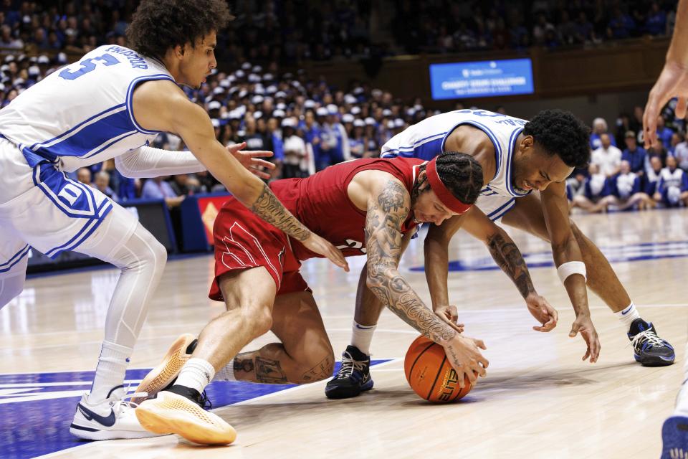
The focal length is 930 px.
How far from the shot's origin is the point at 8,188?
376cm

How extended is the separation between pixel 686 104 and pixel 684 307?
391 centimetres

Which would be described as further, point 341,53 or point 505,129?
point 341,53

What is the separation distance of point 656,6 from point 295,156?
47.8ft

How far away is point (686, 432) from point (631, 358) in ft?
8.85

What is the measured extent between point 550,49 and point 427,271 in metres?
24.5

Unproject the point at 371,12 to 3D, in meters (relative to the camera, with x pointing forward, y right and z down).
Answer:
(30.53, 0.91, -7.14)

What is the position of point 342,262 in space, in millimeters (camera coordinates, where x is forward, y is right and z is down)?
(4098, -5, 144)

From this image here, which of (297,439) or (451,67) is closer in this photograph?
(297,439)

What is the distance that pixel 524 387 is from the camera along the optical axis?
171 inches

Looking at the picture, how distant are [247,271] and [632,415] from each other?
1770 millimetres

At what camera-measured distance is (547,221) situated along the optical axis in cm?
495

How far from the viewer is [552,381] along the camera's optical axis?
14.6ft

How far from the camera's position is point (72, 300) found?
9688mm

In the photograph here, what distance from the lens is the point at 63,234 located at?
3818 millimetres

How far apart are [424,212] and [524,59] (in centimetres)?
2446

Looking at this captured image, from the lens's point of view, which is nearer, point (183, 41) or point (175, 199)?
point (183, 41)

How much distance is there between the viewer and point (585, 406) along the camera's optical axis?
12.6ft

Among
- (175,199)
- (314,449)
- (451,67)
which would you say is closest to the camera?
(314,449)

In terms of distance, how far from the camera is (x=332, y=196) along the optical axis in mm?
4422

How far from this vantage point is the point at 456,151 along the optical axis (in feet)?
15.1

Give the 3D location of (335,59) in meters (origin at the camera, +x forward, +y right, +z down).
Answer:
(27.59, -0.27, -5.07)

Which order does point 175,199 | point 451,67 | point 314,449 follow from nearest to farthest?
point 314,449 → point 175,199 → point 451,67
